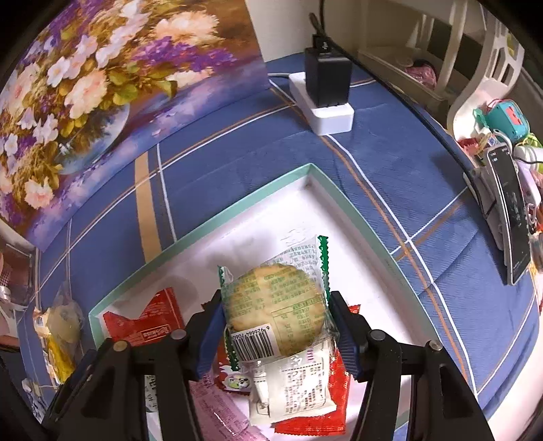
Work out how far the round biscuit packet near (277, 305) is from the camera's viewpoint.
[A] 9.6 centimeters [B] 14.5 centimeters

A

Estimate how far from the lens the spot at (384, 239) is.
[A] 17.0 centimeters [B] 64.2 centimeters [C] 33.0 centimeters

A

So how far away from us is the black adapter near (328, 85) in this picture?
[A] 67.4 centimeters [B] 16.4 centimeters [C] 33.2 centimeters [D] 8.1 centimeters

B

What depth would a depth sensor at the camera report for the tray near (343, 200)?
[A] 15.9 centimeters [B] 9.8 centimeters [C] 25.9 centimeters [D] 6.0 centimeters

A

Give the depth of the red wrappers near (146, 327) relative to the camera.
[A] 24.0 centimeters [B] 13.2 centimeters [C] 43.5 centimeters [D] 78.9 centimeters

B

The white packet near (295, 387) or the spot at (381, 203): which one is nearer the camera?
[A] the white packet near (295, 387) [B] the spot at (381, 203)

A

